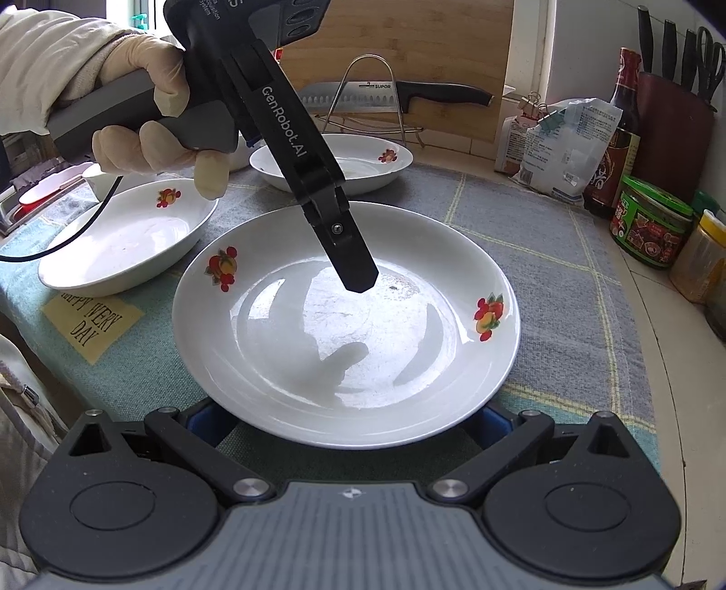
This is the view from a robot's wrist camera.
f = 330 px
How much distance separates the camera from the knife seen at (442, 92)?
In camera coordinates, the knife seen at (442, 92) has a depth of 0.358m.
